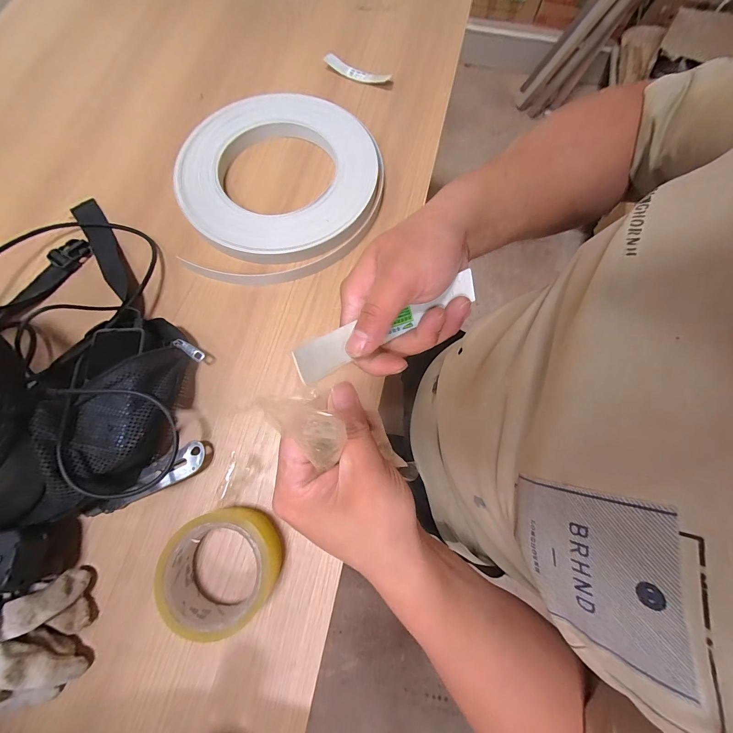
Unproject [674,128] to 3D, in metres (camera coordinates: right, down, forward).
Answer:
(0.213, -0.164, 0.227)

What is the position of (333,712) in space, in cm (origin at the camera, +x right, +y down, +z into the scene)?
(-10.1, 105.1, 99.8)

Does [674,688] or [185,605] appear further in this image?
[185,605]

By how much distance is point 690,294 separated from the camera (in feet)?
0.501

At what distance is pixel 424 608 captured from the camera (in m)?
0.193

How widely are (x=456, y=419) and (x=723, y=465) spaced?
7.37 inches

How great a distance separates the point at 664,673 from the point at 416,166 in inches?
21.50

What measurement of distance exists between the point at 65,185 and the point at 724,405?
72.4cm

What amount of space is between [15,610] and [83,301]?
0.321 metres

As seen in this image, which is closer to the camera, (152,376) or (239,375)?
(152,376)

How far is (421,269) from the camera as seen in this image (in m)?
0.190

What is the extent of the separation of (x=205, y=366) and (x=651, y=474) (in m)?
0.401

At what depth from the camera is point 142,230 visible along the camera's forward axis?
43.9cm

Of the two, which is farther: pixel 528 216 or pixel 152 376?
pixel 152 376

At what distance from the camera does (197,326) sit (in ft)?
1.319

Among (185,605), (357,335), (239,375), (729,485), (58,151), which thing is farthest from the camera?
(58,151)

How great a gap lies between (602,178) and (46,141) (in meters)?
0.761

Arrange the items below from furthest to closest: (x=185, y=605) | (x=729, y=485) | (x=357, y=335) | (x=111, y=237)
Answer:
(x=111, y=237), (x=185, y=605), (x=357, y=335), (x=729, y=485)

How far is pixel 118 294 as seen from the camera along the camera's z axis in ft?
1.355

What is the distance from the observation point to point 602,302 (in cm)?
18.6

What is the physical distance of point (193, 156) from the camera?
44.1 cm

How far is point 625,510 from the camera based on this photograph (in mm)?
146

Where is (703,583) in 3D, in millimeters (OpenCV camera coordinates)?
(125, 80, 121)
